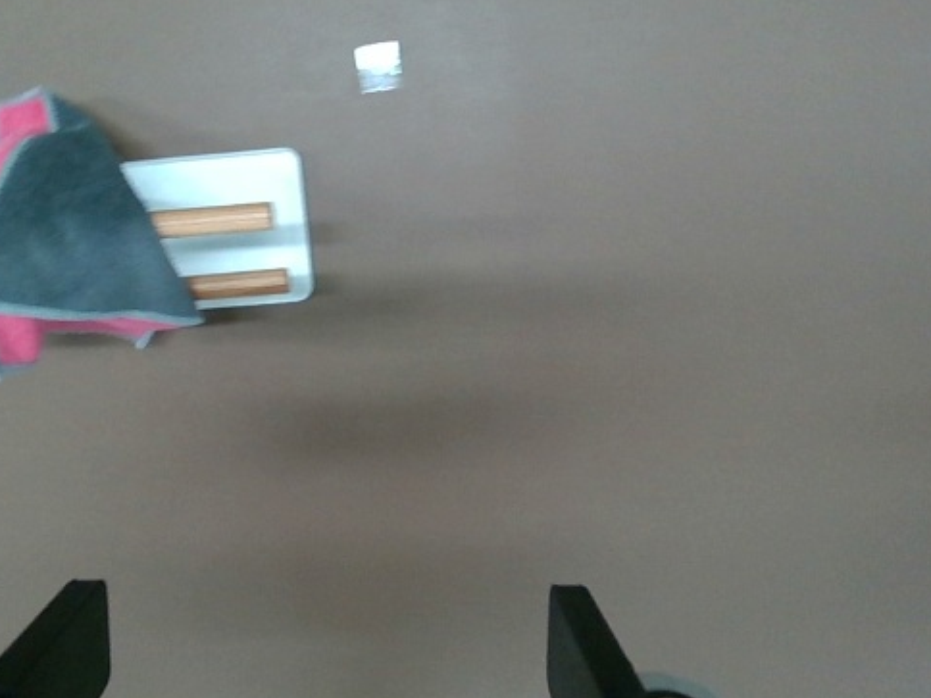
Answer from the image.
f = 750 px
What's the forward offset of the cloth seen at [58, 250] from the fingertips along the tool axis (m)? approx. 0.228 m
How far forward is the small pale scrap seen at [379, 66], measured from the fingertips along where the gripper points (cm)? approx. 35.0 cm
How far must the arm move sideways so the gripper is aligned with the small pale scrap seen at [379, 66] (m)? 0.010 m right
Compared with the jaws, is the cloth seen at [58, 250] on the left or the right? left
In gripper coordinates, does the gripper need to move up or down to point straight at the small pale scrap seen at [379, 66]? up
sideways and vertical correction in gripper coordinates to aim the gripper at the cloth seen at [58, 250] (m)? 0.156 m left, then 0.076 m up
